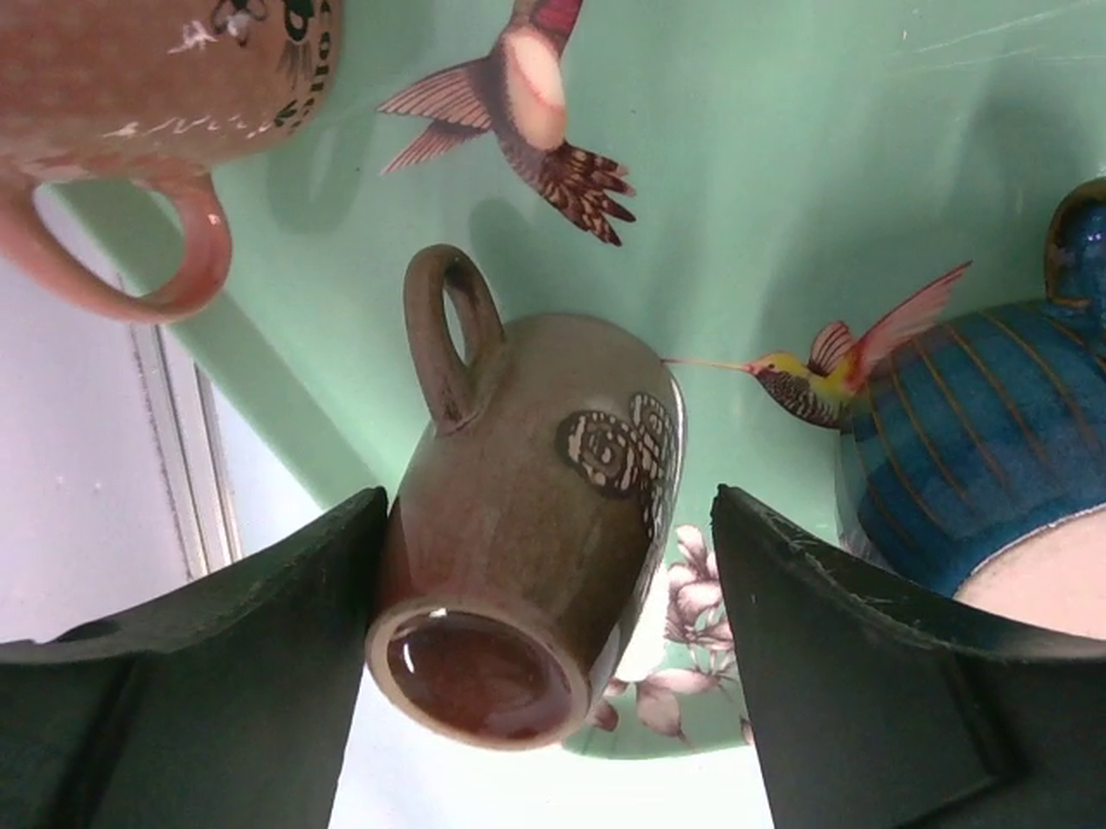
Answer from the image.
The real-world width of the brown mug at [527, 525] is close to 5.6 centimetres.
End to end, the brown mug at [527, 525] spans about 9.7 centimetres.
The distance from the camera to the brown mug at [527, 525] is 11.7 centimetres.
